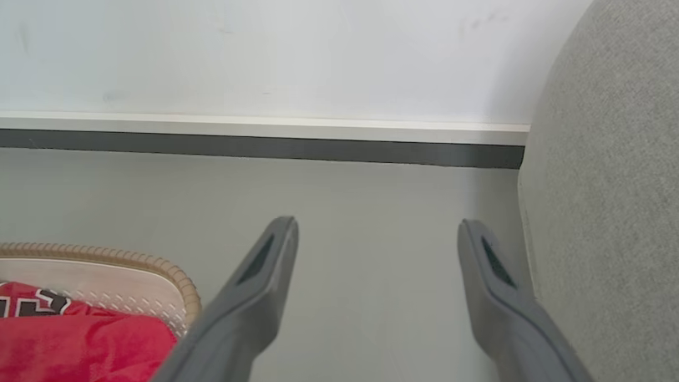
Question: Estimate the real-world distance between the point at (19, 324) and the point at (41, 294).
Answer: 1.2 inches.

Question: What is the Euclidean distance between the point at (487, 297) and the point at (392, 256)?
Answer: 15.9 inches.

Question: I need to know which is nearer the camera, the point at (316, 252) or the point at (604, 170).
Answer: The point at (604, 170).

Question: In this picture, how far from the camera is the point at (87, 262)?
Answer: 13.2 inches.

Question: Next, the distance between the point at (316, 252) and the point at (87, 262).
Answer: 9.1 inches.

Question: How far is the point at (41, 294) from me, looking through this camera?
Answer: 14.4 inches.

Question: The point at (487, 297) — depth?
Answer: 3.1 inches.

Question: depth of the point at (392, 256)
Answer: 18.8 inches.

